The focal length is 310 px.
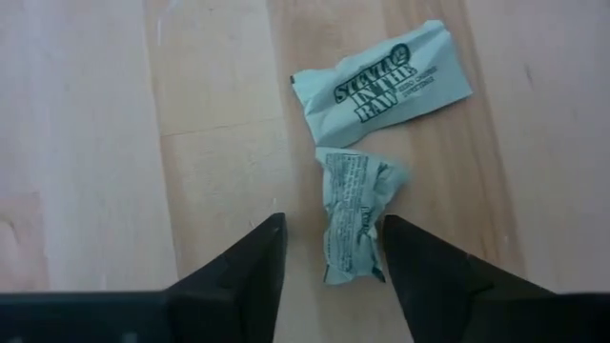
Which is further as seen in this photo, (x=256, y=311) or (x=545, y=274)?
(x=545, y=274)

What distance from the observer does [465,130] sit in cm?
11.5

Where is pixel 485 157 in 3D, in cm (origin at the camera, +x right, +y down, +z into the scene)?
(6.6, -0.6, 11.4)

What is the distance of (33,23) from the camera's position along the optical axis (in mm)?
112

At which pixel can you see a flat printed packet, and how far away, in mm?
[381, 82], 112 mm

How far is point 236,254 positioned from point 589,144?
13.5cm

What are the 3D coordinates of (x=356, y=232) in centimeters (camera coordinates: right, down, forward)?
(1.6, 1.8, 9.8)

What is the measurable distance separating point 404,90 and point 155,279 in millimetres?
111

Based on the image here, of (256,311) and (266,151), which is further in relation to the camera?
(266,151)

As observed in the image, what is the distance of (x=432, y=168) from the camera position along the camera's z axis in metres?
0.11

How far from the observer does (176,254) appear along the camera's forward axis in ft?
0.35

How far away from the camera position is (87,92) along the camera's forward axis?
0.11 m

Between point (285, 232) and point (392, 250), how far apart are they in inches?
1.39

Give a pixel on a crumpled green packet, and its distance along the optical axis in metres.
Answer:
[355,229], 0.098 metres

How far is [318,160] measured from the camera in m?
0.11

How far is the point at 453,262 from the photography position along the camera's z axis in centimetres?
7.0

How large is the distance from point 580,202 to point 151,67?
16.7 centimetres

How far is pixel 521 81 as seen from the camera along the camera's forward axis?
11.7 centimetres
